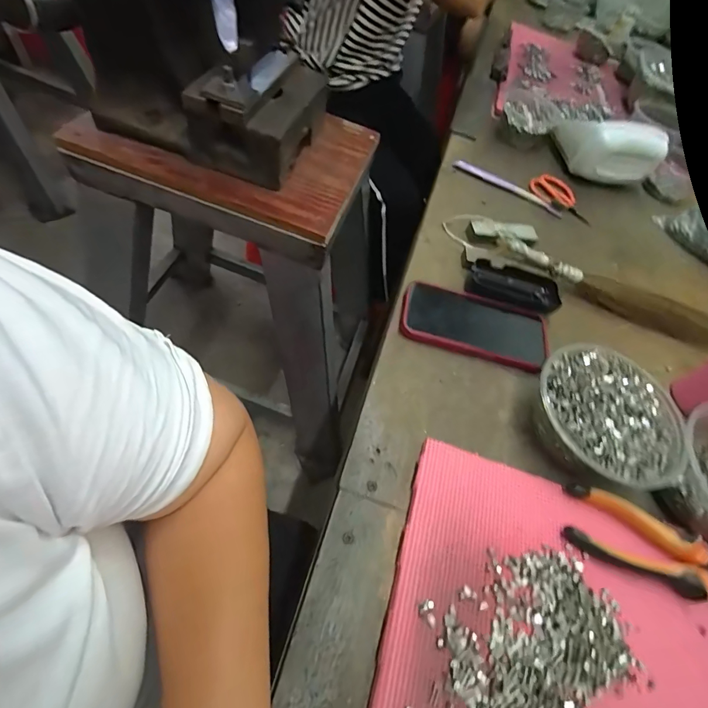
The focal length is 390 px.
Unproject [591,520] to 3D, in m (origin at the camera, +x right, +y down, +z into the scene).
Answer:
(0.204, 0.143, 0.336)

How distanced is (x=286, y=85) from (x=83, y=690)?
668mm

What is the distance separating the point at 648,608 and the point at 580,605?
6.6 centimetres

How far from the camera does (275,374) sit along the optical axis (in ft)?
3.767

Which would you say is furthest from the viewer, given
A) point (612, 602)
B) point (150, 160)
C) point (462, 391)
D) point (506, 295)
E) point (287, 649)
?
point (150, 160)

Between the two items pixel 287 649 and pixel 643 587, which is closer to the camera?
pixel 287 649

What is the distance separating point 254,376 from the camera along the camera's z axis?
1.145m

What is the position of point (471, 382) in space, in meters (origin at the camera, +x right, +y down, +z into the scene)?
(0.123, 0.030, 0.408)

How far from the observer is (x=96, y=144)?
548 millimetres

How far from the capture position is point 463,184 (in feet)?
2.008

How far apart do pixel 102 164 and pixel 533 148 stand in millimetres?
708

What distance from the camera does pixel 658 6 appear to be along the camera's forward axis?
1130 mm

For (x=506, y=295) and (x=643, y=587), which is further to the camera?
(x=506, y=295)

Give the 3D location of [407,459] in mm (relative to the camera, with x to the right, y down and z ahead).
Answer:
(49, 95, 354)

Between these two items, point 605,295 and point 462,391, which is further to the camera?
point 605,295

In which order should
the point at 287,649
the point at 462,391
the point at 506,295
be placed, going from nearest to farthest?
1. the point at 287,649
2. the point at 462,391
3. the point at 506,295

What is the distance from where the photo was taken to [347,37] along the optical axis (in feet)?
2.615

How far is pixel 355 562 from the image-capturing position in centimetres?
30.4

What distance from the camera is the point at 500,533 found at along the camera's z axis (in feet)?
1.039

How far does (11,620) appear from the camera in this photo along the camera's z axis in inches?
5.70

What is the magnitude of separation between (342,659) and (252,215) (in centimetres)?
50.8

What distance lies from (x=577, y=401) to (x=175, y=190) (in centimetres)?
56.4

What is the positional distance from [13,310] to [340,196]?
51.1cm
